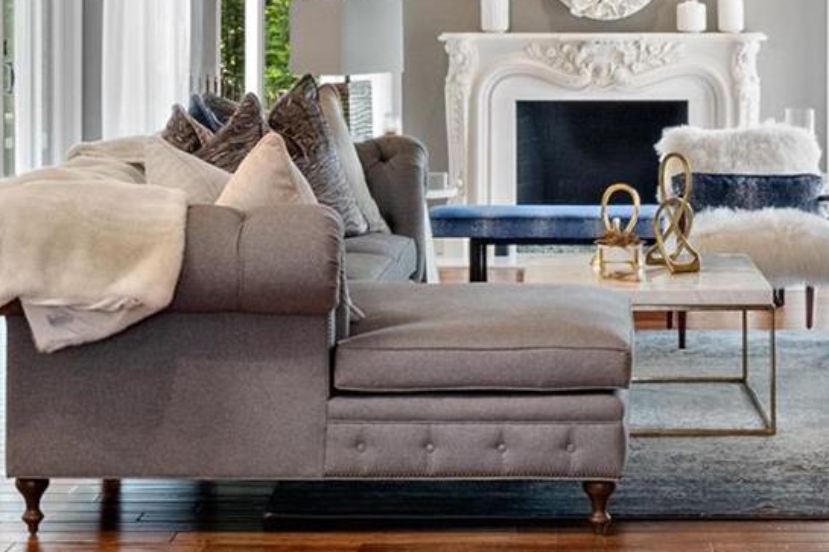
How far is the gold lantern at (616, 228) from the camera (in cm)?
833.0
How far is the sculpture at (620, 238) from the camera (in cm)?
833.0
